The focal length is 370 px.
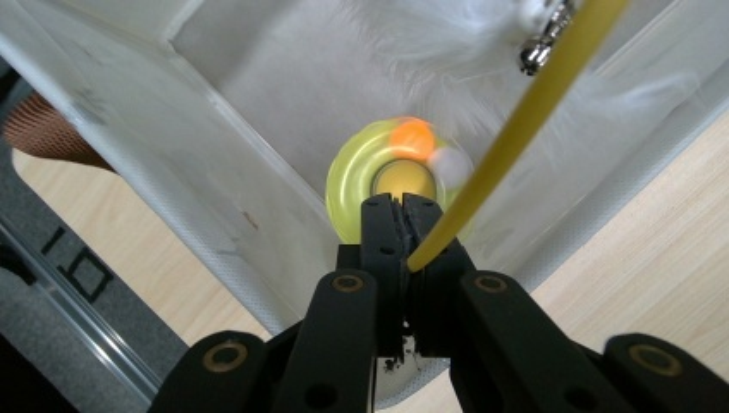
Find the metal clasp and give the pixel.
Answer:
(544,43)

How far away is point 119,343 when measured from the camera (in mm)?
1038

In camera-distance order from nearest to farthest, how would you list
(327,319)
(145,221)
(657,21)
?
1. (327,319)
2. (657,21)
3. (145,221)

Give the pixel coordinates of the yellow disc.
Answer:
(361, 172)

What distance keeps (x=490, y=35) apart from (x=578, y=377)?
0.287 m

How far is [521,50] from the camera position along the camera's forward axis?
0.920ft

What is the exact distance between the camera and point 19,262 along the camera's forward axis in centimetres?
103.6

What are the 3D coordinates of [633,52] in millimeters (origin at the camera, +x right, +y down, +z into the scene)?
(203, -117, 280)

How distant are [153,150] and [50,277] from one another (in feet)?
4.021

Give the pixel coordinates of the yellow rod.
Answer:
(516, 136)

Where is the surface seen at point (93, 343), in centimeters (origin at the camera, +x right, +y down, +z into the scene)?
(-76.6, 38.5, 104.5)

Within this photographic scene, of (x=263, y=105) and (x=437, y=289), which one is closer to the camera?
(x=437, y=289)

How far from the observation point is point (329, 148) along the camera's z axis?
31.0 centimetres

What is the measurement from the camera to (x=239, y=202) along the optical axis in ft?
0.590

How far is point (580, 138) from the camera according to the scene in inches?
11.35

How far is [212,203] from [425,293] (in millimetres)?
104

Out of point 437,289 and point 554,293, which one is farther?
point 554,293

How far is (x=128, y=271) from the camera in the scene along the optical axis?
1.118 ft

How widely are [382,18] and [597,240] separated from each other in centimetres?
24.7

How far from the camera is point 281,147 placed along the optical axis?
314mm
